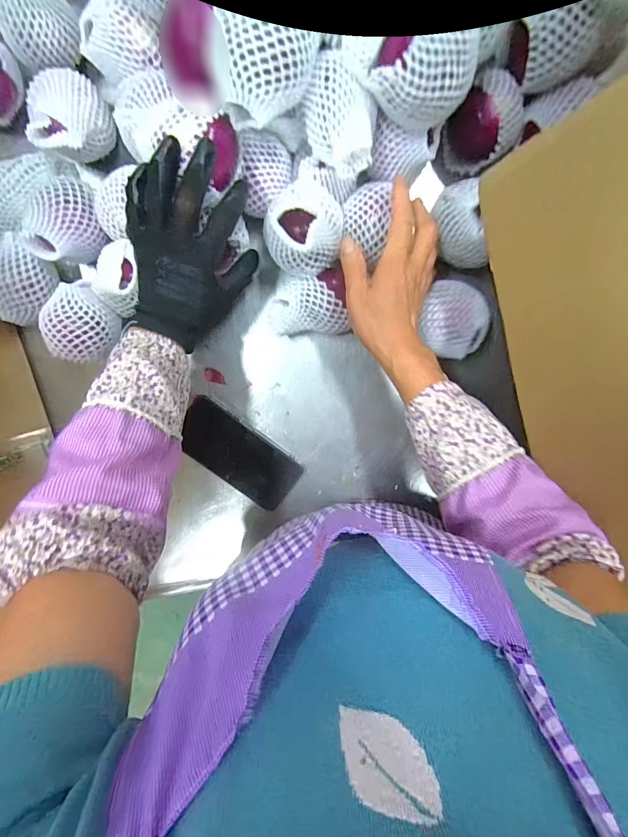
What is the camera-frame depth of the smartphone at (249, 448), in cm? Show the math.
Edge pixels: (185, 415), (291, 490)
Actual size parallel to the image plane ≈ 17.3 cm
Apparent size = √((291 − 185)² + (490 − 415)²) = 130 px
Focal length ≈ 390 px
Depth = focal length × actual size / apparent size = 390 × 17.3 / 130 = 51.9 cm
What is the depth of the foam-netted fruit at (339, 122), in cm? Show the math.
Edge pixels: (338, 53), (325, 165)
Actual size parallel to the image plane ≈ 10.5 cm
Apparent size = √((338 − 325)² + (165 − 53)²) = 113 px
Depth = focal length × actual size / apparent size = 390 × 10.5 / 113 = 36.2 cm
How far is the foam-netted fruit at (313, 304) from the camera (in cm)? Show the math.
Edge pixels: (266, 308), (346, 308)
Actual size parallel to the image plane ≈ 9.4 cm
Apparent size = 346 − 266 = 80 px
Depth = focal length × actual size / apparent size = 390 × 9.4 / 80 = 45.8 cm
